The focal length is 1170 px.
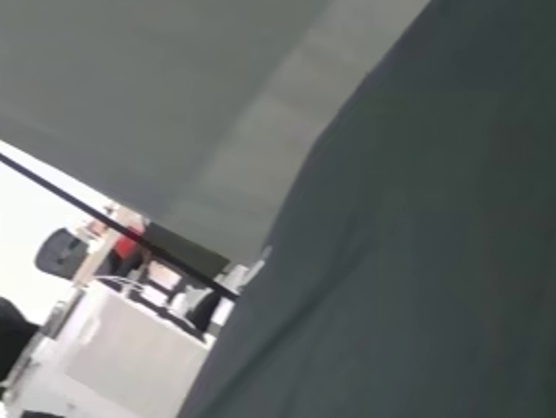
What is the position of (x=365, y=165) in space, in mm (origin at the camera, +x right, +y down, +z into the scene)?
(52, -26, 704)

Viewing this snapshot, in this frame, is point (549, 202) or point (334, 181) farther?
point (334, 181)

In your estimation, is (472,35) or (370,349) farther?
(472,35)

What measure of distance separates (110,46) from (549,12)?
1.681 m

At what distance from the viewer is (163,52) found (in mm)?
2109

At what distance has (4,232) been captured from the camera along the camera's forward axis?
643.5cm

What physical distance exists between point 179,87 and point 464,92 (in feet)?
5.323

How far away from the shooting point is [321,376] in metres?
0.510

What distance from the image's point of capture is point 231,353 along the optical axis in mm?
746

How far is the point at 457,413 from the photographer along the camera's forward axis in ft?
1.127

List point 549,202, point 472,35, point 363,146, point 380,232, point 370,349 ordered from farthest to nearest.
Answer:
point 363,146 → point 472,35 → point 380,232 → point 370,349 → point 549,202

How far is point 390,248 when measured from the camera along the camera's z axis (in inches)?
20.98

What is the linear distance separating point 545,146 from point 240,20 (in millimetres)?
1631

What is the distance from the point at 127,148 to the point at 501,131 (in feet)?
6.200

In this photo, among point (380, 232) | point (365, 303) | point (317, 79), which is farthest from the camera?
point (317, 79)

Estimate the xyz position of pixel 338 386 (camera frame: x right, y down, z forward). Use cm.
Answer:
(2.5, 7.2, 47.7)

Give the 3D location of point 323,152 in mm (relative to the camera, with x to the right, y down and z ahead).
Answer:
(34, -43, 894)

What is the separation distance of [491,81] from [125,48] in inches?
64.80

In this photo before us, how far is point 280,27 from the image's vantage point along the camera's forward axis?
2003mm

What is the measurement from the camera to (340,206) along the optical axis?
70.2cm

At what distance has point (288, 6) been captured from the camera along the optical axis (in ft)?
6.443

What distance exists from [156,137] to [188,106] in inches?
4.74

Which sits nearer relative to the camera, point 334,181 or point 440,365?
point 440,365
